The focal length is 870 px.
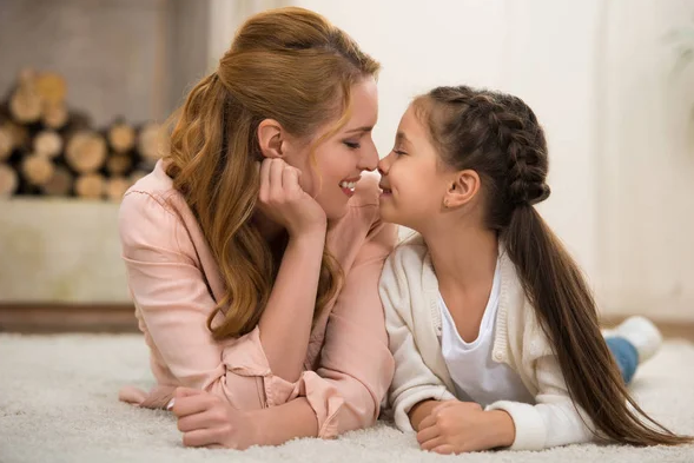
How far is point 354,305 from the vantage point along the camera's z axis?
1652 millimetres

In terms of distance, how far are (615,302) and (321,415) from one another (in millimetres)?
2556

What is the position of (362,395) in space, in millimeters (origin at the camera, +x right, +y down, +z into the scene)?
(27, 289, 1545)

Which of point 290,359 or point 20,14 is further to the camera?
point 20,14

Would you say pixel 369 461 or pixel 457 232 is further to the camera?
pixel 457 232

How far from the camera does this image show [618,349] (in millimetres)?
2094

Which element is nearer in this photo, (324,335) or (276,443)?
(276,443)

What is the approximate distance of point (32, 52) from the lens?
163 inches

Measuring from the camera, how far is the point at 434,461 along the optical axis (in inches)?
51.1

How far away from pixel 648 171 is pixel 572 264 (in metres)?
2.36

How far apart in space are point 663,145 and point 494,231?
2.35 meters

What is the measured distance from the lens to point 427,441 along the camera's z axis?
4.57ft

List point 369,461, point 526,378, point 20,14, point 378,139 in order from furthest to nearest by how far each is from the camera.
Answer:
point 20,14
point 378,139
point 526,378
point 369,461

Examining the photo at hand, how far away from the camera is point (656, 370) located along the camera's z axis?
2407mm

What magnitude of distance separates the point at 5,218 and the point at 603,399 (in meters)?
2.85

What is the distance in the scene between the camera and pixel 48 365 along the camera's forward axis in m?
2.26

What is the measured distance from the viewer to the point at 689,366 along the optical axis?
247 centimetres

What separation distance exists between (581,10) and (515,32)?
12.0 inches

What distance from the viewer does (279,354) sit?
1480 mm

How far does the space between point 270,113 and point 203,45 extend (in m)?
2.52

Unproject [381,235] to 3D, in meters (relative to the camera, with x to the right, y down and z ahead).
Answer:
(0.07, 0.01, 1.78)

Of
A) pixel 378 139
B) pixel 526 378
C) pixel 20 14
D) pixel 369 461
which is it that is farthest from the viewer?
pixel 20 14

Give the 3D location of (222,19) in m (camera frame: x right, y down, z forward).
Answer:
(-0.52, -0.88, 3.64)
